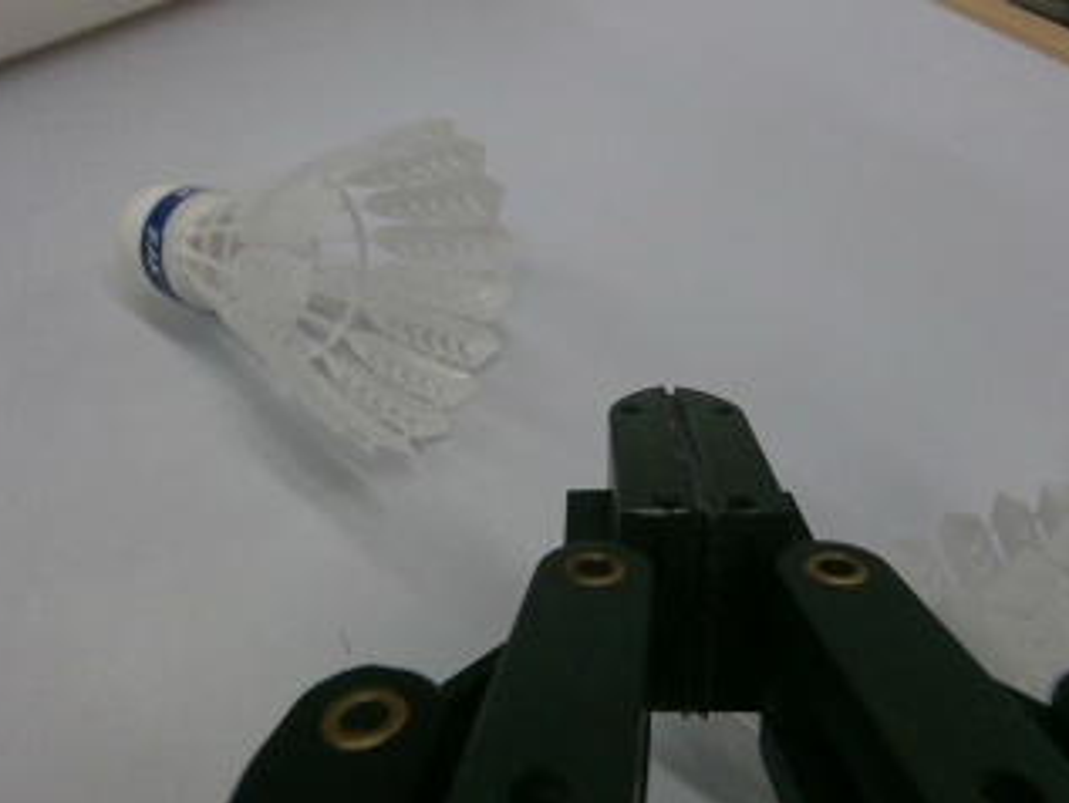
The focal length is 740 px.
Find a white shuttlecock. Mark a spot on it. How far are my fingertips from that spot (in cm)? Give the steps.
Where the fingertips would meet: pixel (663, 446), depth ≈ 11.2 cm
White shuttlecock: pixel (382, 268), depth ≈ 17.2 cm
Ahead = object depth - fingertip depth = 17.2 - 11.2 = 6.0 cm
Right of the fingertips ≈ -6.1 cm
Down from the fingertips ≈ -3.8 cm
Total distance = √(ahead² + right² + down²) = √(6.0² + (-6.1)² + (-3.8)²) = 9.4 cm
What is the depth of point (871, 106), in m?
0.265
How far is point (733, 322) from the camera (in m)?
0.192
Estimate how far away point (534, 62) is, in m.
0.248
